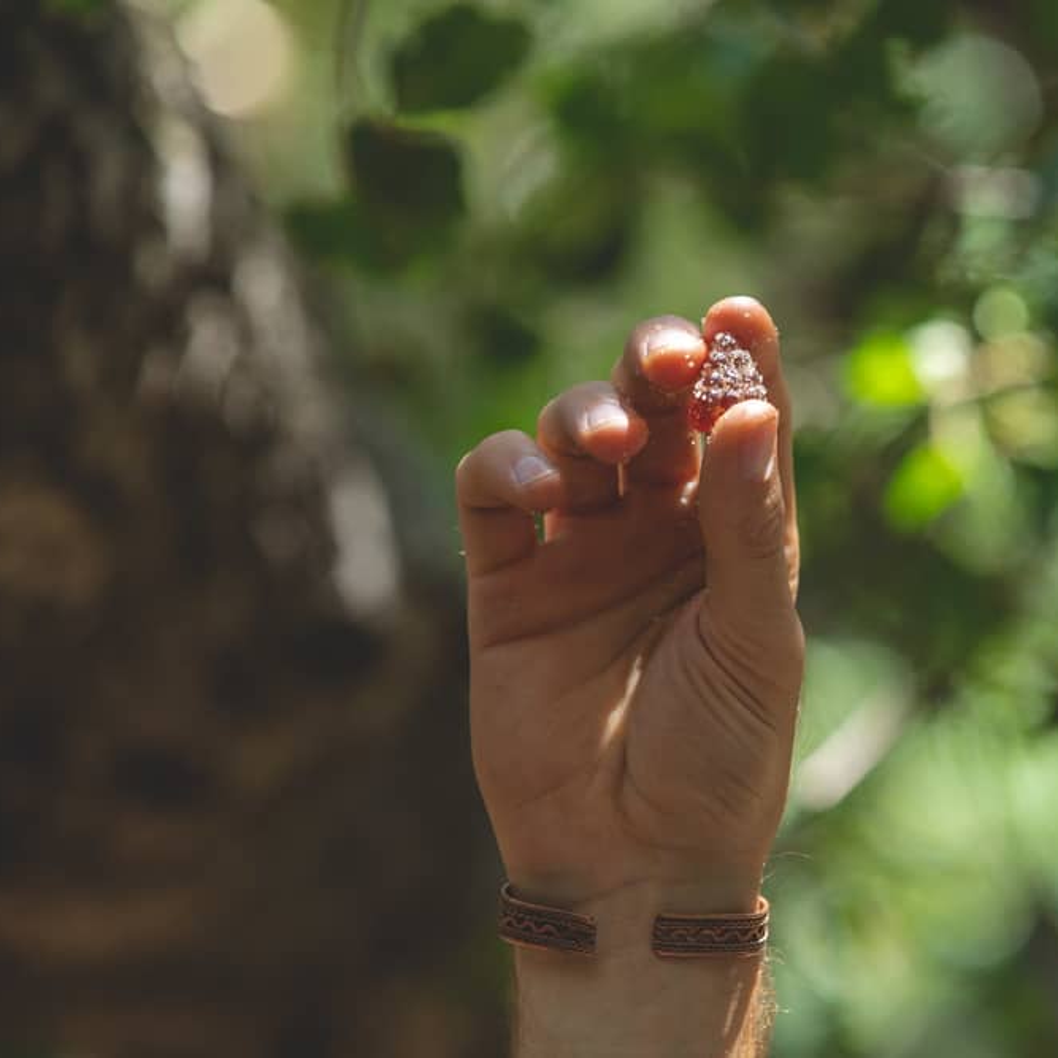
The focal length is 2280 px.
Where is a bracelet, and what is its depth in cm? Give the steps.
Location: (662, 936)
Endpoints: (500, 923), (766, 936)
Apparent size = sqrt((766 - 500)**2 + (936 - 923)**2) = 266 px
Actual size ~ 6.8 cm
Depth = focal length * actual size / apparent size = 2280 * 6.8 / 266 = 58.3 cm
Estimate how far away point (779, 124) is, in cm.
70.0
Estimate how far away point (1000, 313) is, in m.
0.711
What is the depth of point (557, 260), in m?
0.853
